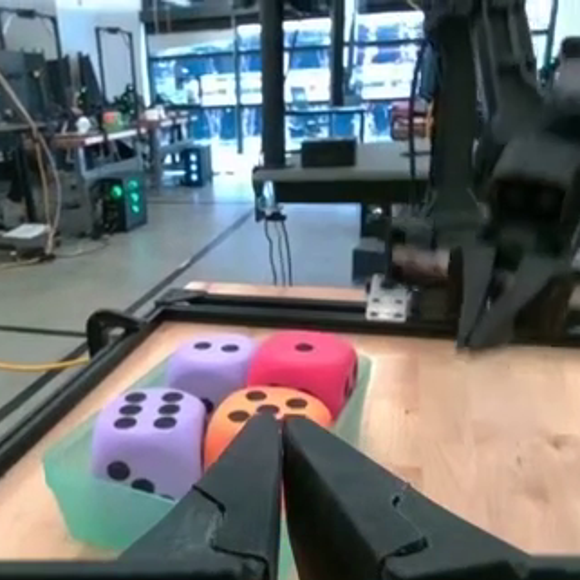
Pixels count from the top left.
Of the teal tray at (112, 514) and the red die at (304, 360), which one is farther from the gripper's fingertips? The red die.
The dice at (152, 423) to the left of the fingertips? Yes.
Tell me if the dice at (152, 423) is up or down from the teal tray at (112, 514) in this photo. Up.
